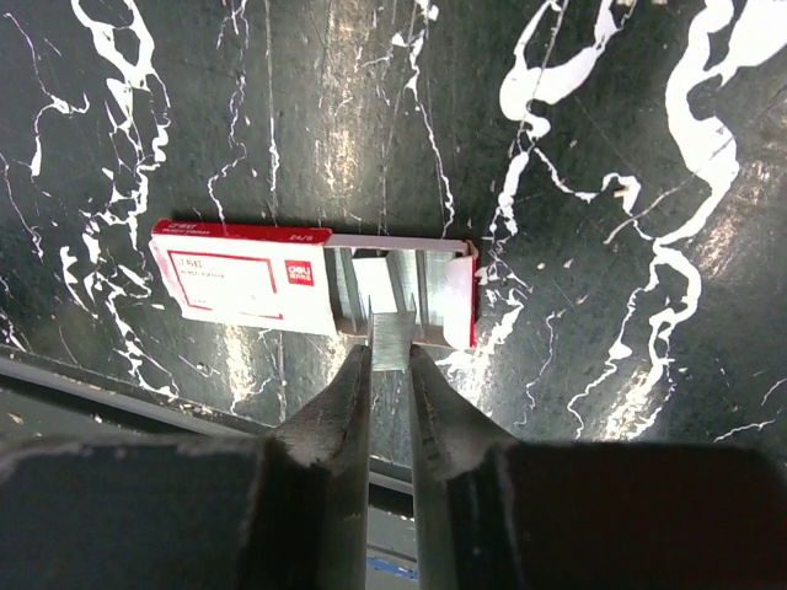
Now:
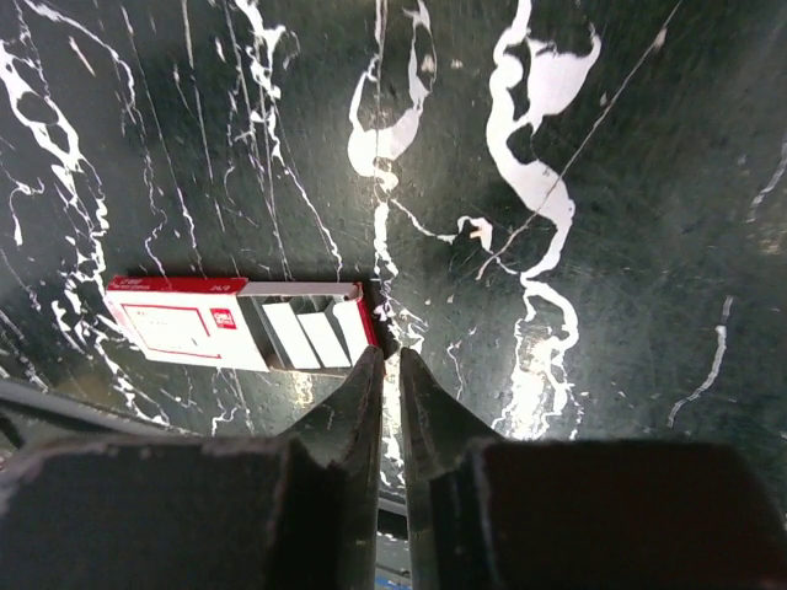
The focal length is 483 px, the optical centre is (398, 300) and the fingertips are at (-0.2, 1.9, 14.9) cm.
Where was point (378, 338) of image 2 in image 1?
[474, 303]
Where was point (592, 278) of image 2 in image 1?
[730, 248]
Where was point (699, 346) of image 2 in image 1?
out of view
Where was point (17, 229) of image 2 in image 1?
[37, 156]
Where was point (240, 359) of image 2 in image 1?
[305, 321]
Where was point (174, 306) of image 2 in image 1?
[238, 256]
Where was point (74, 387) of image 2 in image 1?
[62, 351]
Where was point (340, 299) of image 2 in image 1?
[448, 256]
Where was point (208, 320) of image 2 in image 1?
[279, 273]
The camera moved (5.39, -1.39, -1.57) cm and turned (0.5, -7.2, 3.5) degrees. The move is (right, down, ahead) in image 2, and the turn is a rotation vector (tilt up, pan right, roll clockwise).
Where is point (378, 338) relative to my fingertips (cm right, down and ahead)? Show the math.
Same point in image 1: (474, 303)
Lens distortion: small
With the camera's turn undone = (474, 303) rotated by (-0.5, 7.2, -3.5) degrees = (538, 301)
Shift in x = 538 - 378 = 160 px
Pixels from centre = 538 - 398 = 140 px
Depth = (focal length × move right - pixels from centre × move ahead) / shift = (483 × 5.39 - 140 × (-1.57)) / 160 = (2603.37 - (-219.8)) / 160 = 2823.17 / 160 = 17.6 cm
Right of the camera = (x - centre x) × depth / focal length = (378 - 398) × 17.6 / 483 = -0.7 cm
Down from the camera = (y - centre y) × depth / focal length = (338 - 300) × 17.6 / 483 = 1.4 cm
Offset = (right, down, depth) - fingertips = (-0.7, 1.4, 17.6) - (-0.2, 1.9, 14.9) = (-0.5, -0.5, 2.7) cm
Between the fingers? no
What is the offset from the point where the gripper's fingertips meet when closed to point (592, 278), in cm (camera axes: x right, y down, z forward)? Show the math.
Same point in image 1: (730, 248)
Lens distortion: small
With the camera's turn undone = (730, 248) rotated by (-0.5, 7.2, -3.5) degrees = (824, 223)
Shift in x = 824 - 592 = 232 px
Pixels from centre = 824 - 398 = 426 px
Depth = (focal length × move right - pixels from centre × move ahead) / shift = (483 × 5.39 - 426 × (-1.57)) / 232 = (2603.37 - (-668.82)) / 232 = 3272.19 / 232 = 14.1 cm
Right of the camera = (x - centre x) × depth / focal length = (592 - 398) × 14.1 / 483 = 5.7 cm
Down from the camera = (y - centre y) × depth / focal length = (278 - 300) × 14.1 / 483 = -0.6 cm
Offset = (right, down, depth) - fingertips = (5.7, -0.6, 14.1) - (-0.2, 1.9, 14.9) = (5.9, -2.5, -0.8) cm
Between the fingers? no
